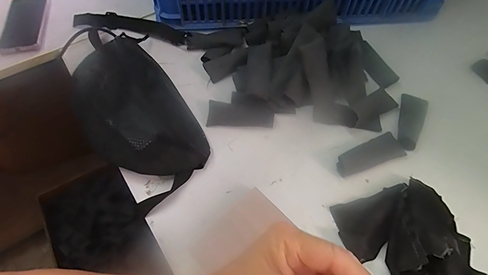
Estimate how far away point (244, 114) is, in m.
0.481
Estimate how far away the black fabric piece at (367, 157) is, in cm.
44.9
